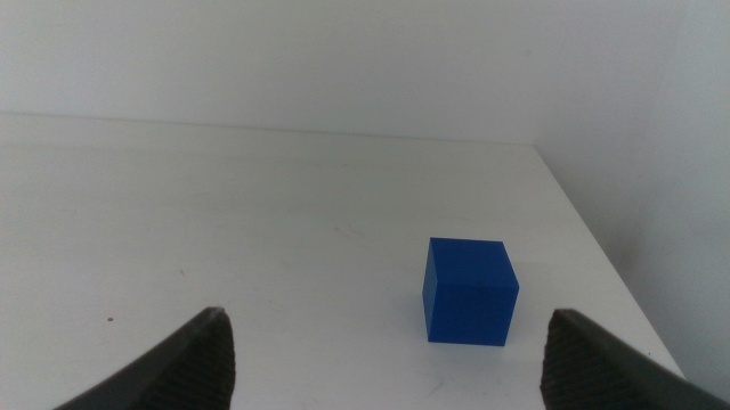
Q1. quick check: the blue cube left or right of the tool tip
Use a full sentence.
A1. Compared with the jaws, the blue cube is off to the right.

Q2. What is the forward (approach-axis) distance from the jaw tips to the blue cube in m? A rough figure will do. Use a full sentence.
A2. Counting only the direction the gripper points, the blue cube is ahead of the jaw tips by 0.18 metres.

